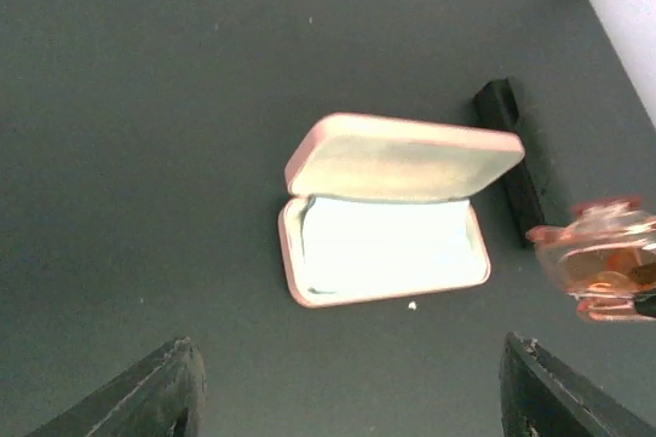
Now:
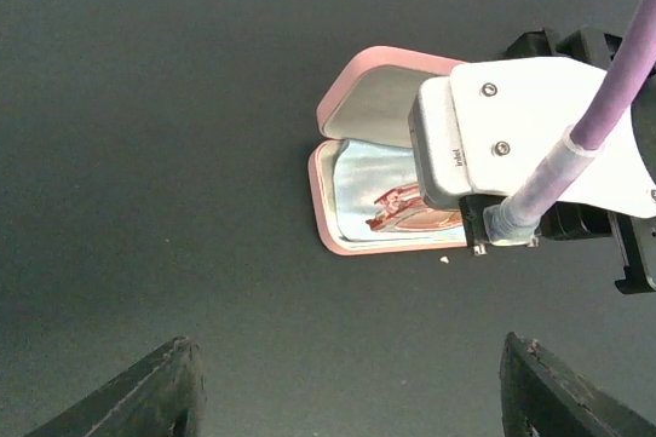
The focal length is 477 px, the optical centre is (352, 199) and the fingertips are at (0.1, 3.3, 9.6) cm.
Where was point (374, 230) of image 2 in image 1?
[341, 282]
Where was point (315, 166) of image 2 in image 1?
[284, 222]
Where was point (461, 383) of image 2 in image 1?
[430, 428]
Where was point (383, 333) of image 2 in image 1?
[351, 380]
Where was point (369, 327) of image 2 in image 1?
[337, 375]
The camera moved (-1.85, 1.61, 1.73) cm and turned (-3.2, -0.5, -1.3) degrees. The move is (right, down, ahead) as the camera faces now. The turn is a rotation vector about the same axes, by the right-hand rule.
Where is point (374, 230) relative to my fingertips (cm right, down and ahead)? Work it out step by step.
Same point in image 1: (341, 282)
Lens distortion: small
Without the rotation = (341, 282) rotated by (3.2, 0.5, 1.3) degrees = (344, 255)
Parallax in x = 344 - 374 = -30 px
Pixels from centre = 344 - 352 = -8 px
Depth = (focal length × move right - pixels from centre × move ahead) / parallax = (477 × (-1.85) - (-8) × 1.73) / (-30) = (-882.45 - (-13.84)) / (-30) = -868.61 / (-30) = 29.0 cm
Right of the camera = (x - centre x) × depth / focal length = (374 - 352) × 29.0 / 477 = 1.3 cm
Down from the camera = (y - centre y) × depth / focal length = (230 - 199) × 29.0 / 477 = 1.9 cm
Offset = (right, down, depth) - fingertips = (1.3, 1.9, 29.0) - (0.1, 3.3, 9.6) = (1.2, -1.4, 19.4) cm
Is that point where the fingertips would close? no
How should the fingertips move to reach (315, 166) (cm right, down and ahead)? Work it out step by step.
Same point in image 1: (284, 222)
Lens distortion: small
Without the rotation = (284, 222) rotated by (3.2, 0.5, 1.3) degrees = (288, 194)
Parallax in y = 194 - 166 = 28 px
Pixels from centre = 194 - 199 = -5 px
Depth = (focal length × move down - pixels from centre × move ahead) / parallax = (477 × 1.61 - (-5) × 1.73) / 28 = (767.97 - (-8.65)) / 28 = 776.62 / 28 = 27.7 cm
Right of the camera = (x - centre x) × depth / focal length = (315 - 352) × 27.7 / 477 = -2.1 cm
Down from the camera = (y - centre y) × depth / focal length = (166 - 199) × 27.7 / 477 = -1.9 cm
Offset = (right, down, depth) - fingertips = (-2.1, -1.9, 27.7) - (0.1, 3.3, 9.6) = (-2.2, -5.2, 18.1) cm
Is that point where the fingertips would close? no
